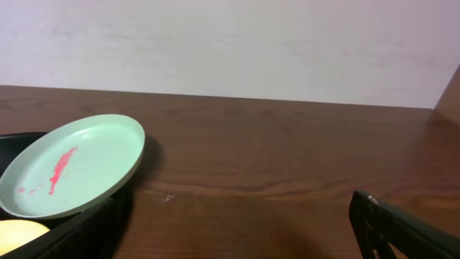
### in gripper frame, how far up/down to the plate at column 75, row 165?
11.7 centimeters down

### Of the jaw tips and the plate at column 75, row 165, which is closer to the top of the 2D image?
the plate at column 75, row 165

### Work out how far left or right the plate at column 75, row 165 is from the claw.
22.2 centimeters to the left

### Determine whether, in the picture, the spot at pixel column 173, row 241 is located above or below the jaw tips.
below

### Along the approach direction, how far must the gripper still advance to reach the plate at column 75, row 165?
20.9 centimeters

